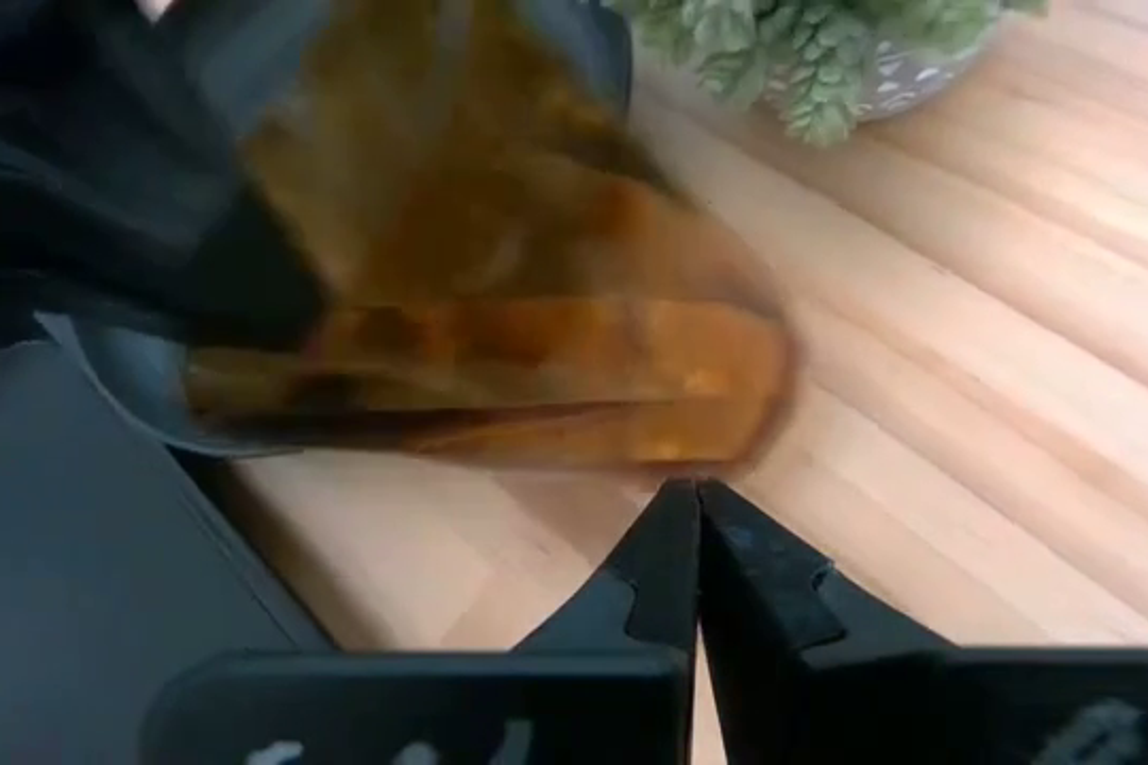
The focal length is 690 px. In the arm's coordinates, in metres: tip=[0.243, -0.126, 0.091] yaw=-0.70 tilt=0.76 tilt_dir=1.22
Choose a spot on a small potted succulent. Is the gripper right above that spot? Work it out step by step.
Small potted succulent: pixel (840, 60)
Going straight down, the gripper lands at: (778, 560)
Offset right in the picture ~ 0.030 m
Offset up in the picture ~ 0.107 m
Picture right, in the arm's axes = (cos(yaw), sin(yaw)) = (cos(-0.70), sin(-0.70)) = (0.765, -0.644)
Picture up, in the arm's axes = (-sin(yaw), cos(yaw)) = (0.644, 0.765)
Move = offset right * picture right + offset up * picture up = 0.030 * (0.765, -0.644) + 0.107 * (0.644, 0.765) = (0.092, 0.063) m
New position = tip + move = (0.243, -0.126) + (0.092, 0.063) = (0.335, -0.063) m
Length of the move = sqrt(0.092**2 + 0.063**2) = 0.112 m
Lined up (within 0.02 m)? 0.112 >= 0.02, so no
